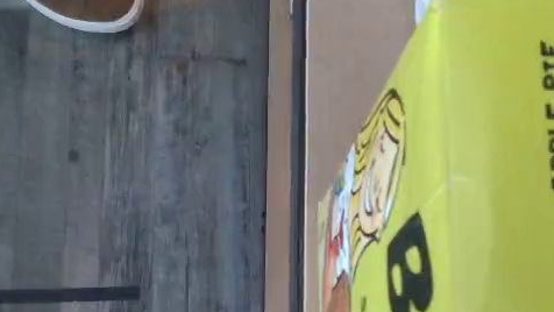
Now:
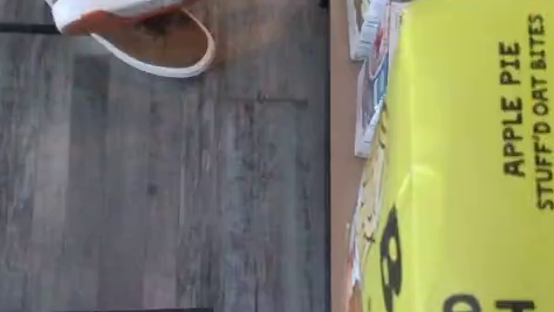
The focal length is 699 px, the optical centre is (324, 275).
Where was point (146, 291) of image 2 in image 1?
[66, 268]
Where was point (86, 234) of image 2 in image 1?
[1, 205]
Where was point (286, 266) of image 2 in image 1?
[221, 241]
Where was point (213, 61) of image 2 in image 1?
[142, 15]
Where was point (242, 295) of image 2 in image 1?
[172, 272]
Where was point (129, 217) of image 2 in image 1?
[48, 186]
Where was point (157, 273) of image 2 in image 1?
[79, 247]
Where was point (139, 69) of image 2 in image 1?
[60, 23]
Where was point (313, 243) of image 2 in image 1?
[251, 217]
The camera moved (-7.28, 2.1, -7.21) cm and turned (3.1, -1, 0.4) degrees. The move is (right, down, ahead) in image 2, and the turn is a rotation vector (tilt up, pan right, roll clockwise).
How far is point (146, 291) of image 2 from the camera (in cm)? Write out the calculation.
Match in image 1: (66, 268)
Lens distortion: small
Without the rotation = (66, 268) rotated by (-3.1, 1, -0.4) degrees = (80, 308)
Parallax in x = 80 - 146 = -66 px
Pixels from centre = 80 - 324 = -244 px
Depth = (focal length * move right - pixels from centre * move ahead) / parallax = (699 * (-7.28) - (-244) * (-7.21)) / (-66) = (-5088.72 - 1759.24) / (-66) = -6847.96 / (-66) = 103.8 cm
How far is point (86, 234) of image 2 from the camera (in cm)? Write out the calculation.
Match in image 1: (1, 205)
Lens distortion: small
Without the rotation = (1, 205) rotated by (-3.1, 1, -0.4) degrees = (17, 246)
Parallax in x = 17 - 86 = -69 px
Pixels from centre = 17 - 324 = -307 px
Depth = (focal length * move right - pixels from centre * move ahead) / parallax = (699 * (-7.28) - (-307) * (-7.21)) / (-69) = (-5088.72 - 2213.47) / (-69) = -7302.19 / (-69) = 105.8 cm
